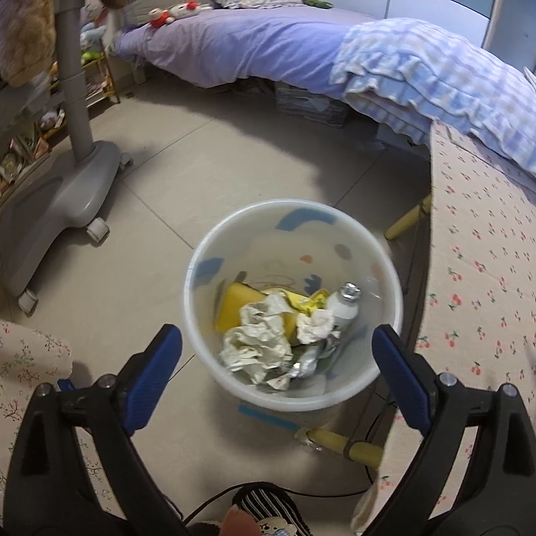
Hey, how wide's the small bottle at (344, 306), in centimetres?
That'd be about 3.8 cm.
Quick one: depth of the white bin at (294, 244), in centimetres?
29.5 cm from the camera.
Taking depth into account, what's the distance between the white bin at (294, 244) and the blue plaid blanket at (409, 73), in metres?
It's about 0.390 m.
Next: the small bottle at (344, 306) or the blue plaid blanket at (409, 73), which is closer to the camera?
The small bottle is nearer the lens.
